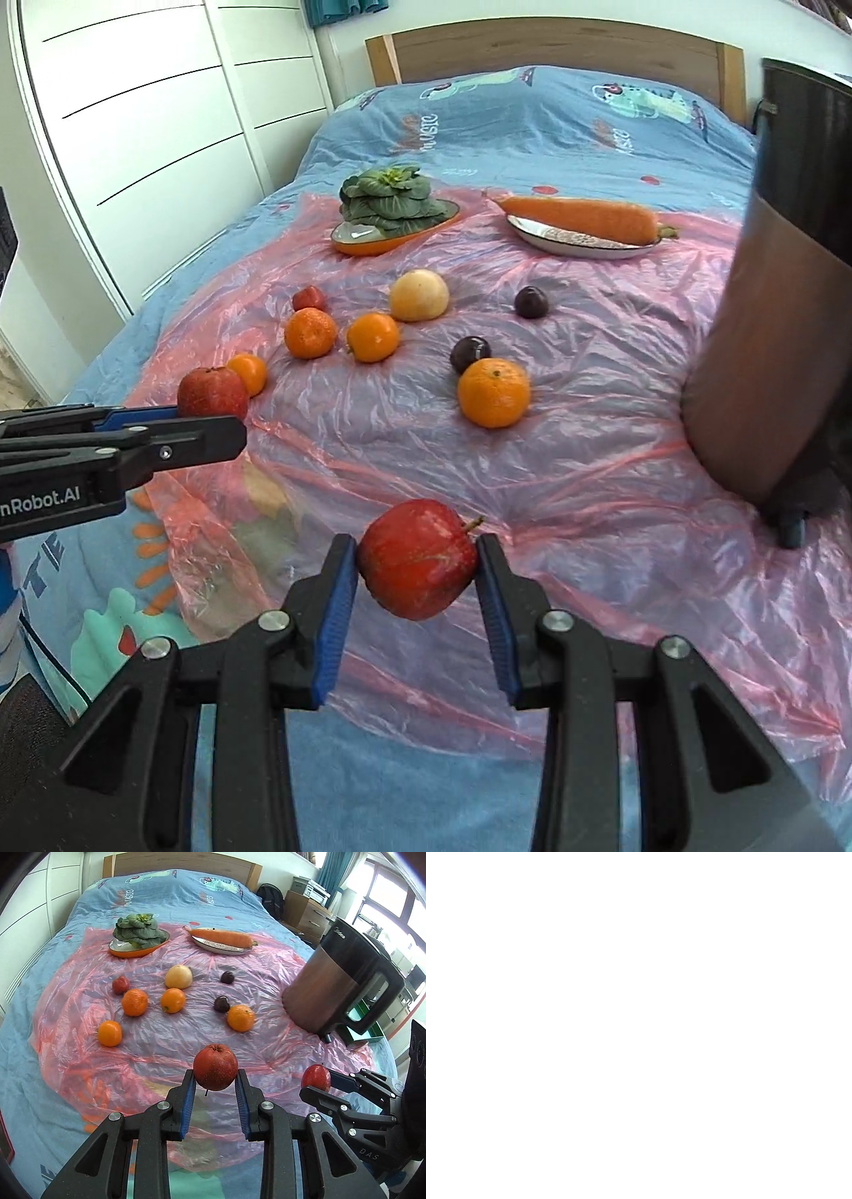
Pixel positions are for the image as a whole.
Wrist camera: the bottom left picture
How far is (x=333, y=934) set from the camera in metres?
0.191

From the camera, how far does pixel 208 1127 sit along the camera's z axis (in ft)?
0.560

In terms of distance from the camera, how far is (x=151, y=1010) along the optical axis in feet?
0.824

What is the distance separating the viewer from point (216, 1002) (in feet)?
0.890

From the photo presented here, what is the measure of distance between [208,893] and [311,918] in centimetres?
126.4

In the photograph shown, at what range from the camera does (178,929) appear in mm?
408

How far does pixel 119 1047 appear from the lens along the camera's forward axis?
0.202 m

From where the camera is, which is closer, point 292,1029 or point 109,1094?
point 109,1094

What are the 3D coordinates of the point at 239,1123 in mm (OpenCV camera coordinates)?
(32, 114, 178)

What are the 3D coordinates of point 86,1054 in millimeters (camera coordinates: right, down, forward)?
(-175, 30, 172)

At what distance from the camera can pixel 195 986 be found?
301mm

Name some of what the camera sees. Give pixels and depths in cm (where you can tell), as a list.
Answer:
- small red apple [120,984]: 25.0 cm
- orange dish [137,953]: 32.0 cm
- dark kettle-like jug [344,980]: 20.6 cm
- pale pear [178,977]: 28.3 cm
- pink plastic sheet [165,1039]: 22.5 cm
- green box [373,1033]

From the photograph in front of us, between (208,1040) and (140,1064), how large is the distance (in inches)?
4.05

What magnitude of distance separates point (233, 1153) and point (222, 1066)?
5.29 inches

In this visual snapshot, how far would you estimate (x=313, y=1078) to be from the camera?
134 mm

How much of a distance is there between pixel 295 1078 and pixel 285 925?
1786mm

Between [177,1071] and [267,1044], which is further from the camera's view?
[267,1044]

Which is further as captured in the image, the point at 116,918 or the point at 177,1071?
the point at 116,918
